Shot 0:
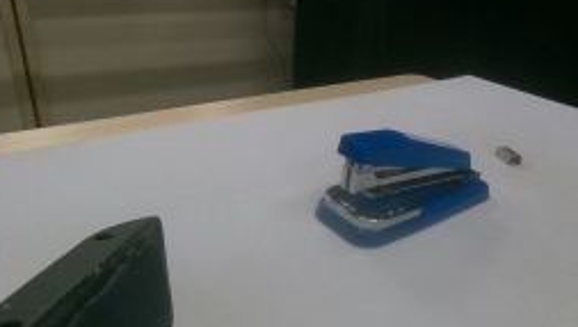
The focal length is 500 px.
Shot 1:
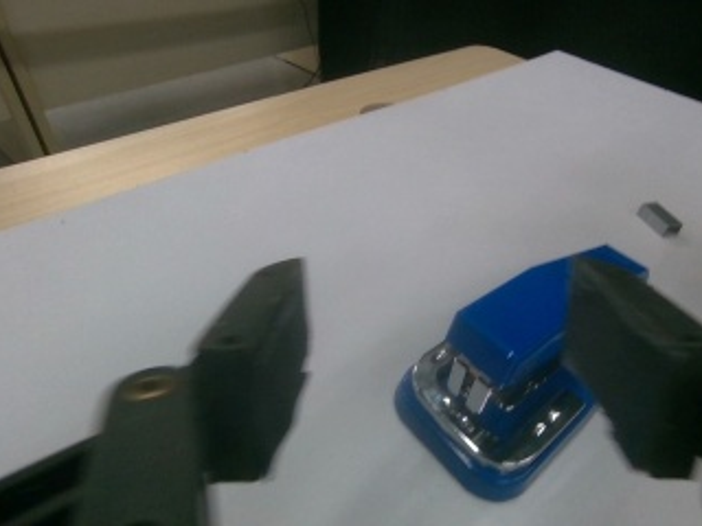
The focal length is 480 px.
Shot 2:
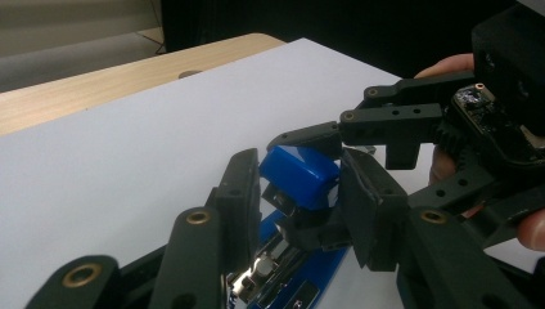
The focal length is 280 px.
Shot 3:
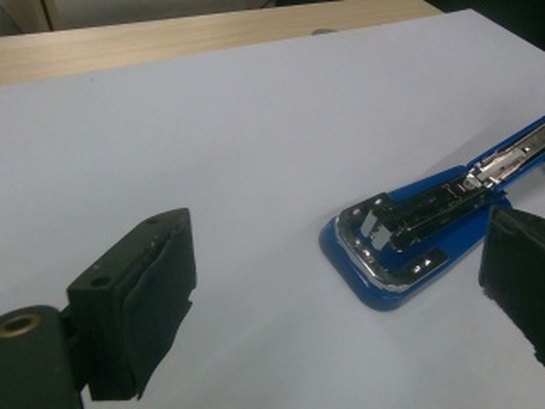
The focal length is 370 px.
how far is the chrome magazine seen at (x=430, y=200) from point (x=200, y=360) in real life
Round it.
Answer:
Close to 14 centimeters.
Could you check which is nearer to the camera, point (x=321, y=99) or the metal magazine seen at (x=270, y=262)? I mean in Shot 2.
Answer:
the metal magazine seen at (x=270, y=262)
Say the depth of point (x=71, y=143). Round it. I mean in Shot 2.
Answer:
22 centimeters.
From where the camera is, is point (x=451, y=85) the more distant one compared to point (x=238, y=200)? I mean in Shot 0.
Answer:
Yep.
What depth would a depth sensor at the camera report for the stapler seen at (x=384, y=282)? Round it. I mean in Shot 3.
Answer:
Somewhere near 18 centimeters.
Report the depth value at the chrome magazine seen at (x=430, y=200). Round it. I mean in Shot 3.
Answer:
Somewhere near 20 centimeters.
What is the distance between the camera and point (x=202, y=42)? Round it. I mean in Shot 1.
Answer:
It's 142 centimeters away.
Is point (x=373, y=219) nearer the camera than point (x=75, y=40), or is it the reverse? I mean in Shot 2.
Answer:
Closer: point (x=373, y=219)
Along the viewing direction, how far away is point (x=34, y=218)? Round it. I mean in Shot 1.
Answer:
About 29 centimeters from the camera.
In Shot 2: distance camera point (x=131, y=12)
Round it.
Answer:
That's 137 centimeters.
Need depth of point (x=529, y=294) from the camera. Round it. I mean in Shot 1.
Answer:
Roughly 15 centimeters from the viewpoint.
